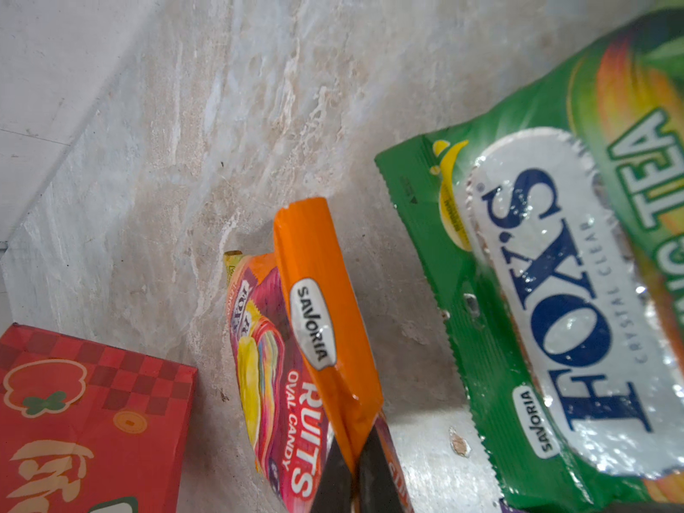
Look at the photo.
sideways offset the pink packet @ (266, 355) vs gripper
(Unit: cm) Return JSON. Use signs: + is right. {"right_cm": -3.4}
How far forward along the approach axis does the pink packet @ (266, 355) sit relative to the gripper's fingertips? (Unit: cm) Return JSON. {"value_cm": 2.9}
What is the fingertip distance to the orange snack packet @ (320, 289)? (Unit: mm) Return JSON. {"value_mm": 50}
